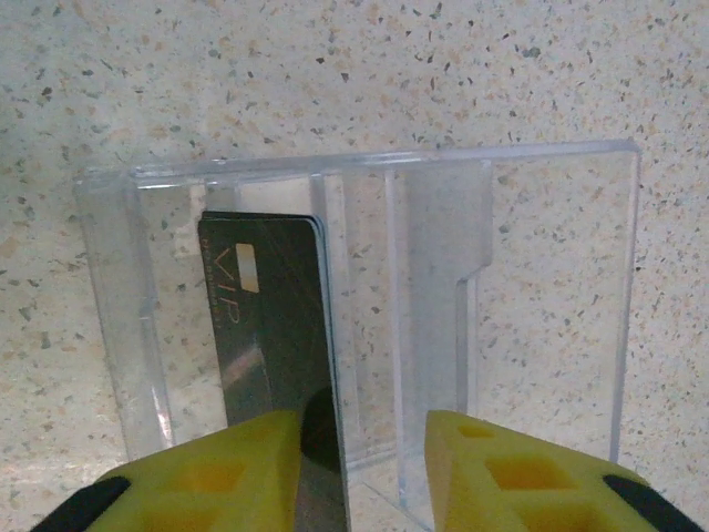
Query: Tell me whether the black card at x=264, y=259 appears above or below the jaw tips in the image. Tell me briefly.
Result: The black card at x=264, y=259 appears above the jaw tips in the image.
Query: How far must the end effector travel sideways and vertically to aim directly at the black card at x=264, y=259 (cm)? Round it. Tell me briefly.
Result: Move the gripper 2 cm left and 3 cm up.
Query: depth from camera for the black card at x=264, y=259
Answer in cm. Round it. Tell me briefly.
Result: It's 9 cm away.
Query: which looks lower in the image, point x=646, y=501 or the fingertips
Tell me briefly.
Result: In the image, point x=646, y=501 appears lower than the fingertips.
